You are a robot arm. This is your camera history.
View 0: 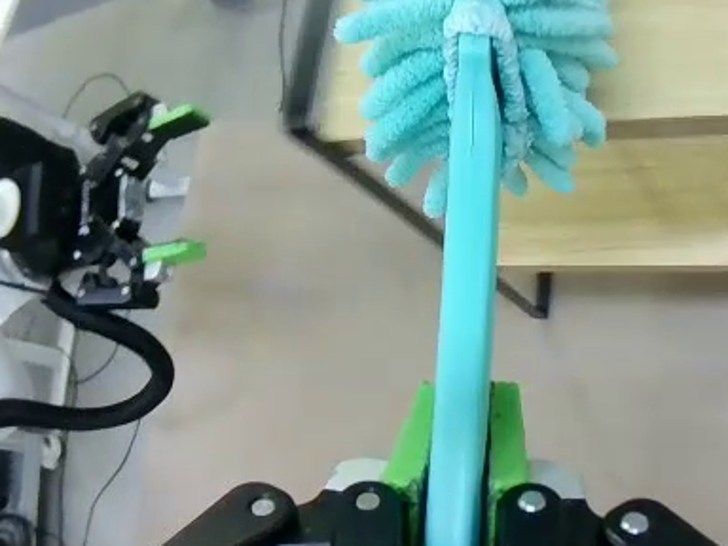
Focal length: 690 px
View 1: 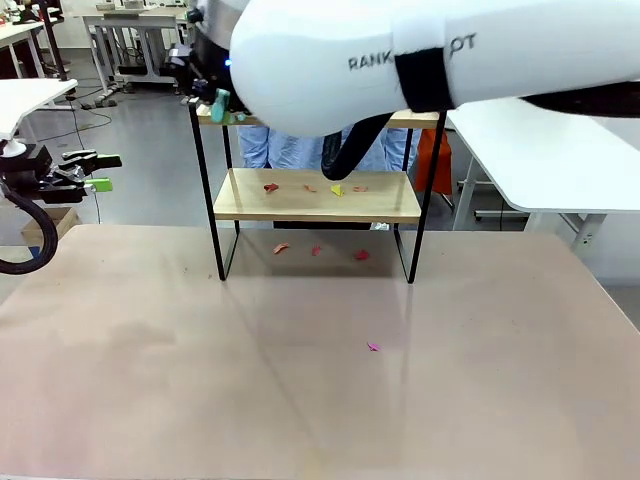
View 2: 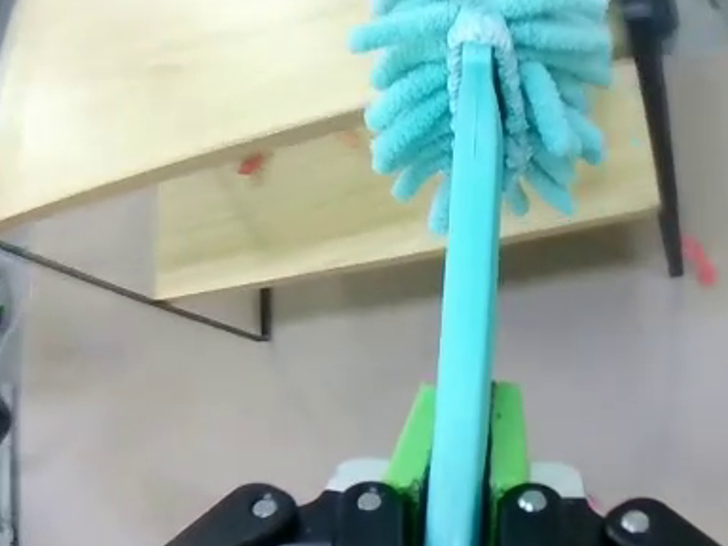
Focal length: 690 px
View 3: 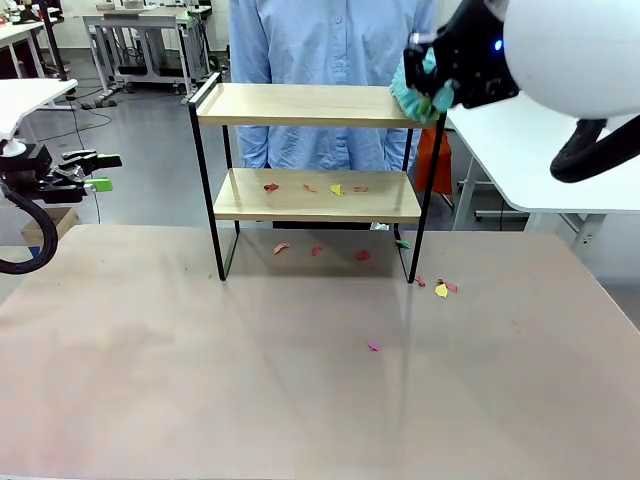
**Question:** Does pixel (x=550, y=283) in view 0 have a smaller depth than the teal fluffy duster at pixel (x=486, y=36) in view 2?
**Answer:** no

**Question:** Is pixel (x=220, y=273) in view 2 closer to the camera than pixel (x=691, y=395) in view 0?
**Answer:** no

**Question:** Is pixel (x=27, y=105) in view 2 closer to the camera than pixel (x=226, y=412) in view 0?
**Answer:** yes

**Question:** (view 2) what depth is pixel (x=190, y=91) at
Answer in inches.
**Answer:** 13.6

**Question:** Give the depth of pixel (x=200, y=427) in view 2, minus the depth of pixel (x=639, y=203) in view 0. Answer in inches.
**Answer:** 15.4

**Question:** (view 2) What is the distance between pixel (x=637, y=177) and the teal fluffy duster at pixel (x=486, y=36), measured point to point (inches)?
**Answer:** 11.3

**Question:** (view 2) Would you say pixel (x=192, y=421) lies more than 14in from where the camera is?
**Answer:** yes

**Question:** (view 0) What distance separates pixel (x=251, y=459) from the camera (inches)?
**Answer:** 26.4

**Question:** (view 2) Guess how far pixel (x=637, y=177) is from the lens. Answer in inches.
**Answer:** 15.3

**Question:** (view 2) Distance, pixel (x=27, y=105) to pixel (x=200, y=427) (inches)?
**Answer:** 16.6

